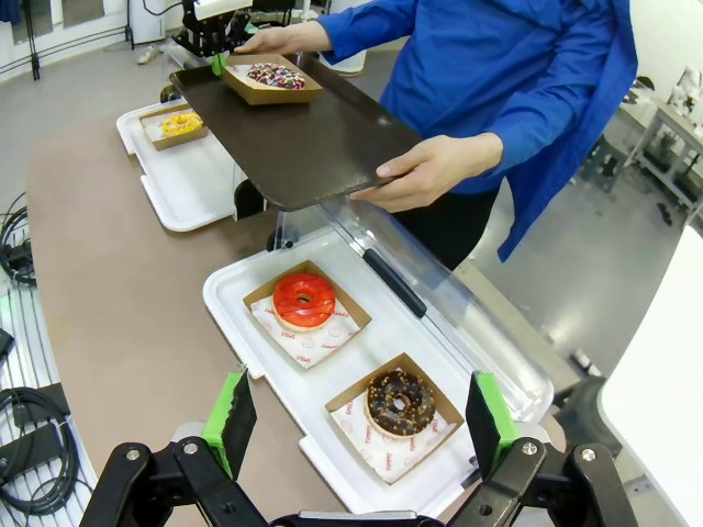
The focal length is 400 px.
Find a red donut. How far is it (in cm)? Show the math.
Position in the image: (303, 296)
Endpoints: (274, 302), (334, 302)
Size in pixels = 334 − 274 = 60 px
Physical size ≈ 8.6 cm
Depth = focal length × physical size / size in pixels = 400 × 8.6 / 60 = 57.3 cm
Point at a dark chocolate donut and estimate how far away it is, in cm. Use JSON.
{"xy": [397, 389], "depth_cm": 50.7}
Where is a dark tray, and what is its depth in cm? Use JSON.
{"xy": [305, 154], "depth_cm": 49.4}
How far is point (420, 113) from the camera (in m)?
0.721
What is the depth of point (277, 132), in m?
0.517
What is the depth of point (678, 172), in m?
3.556
